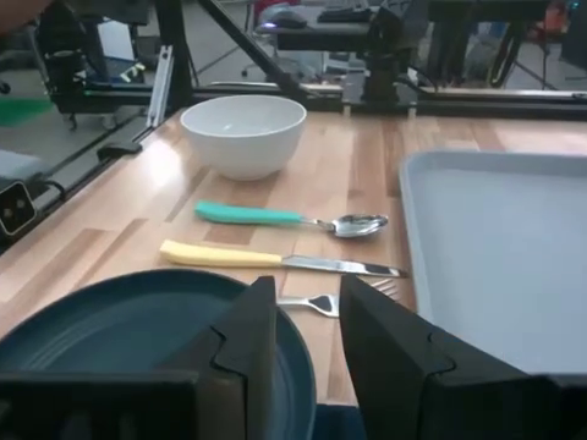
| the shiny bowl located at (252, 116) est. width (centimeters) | 13 |
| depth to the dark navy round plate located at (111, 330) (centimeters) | 28 |
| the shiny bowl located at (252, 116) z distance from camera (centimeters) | 54 |
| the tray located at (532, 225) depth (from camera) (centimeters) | 39 |
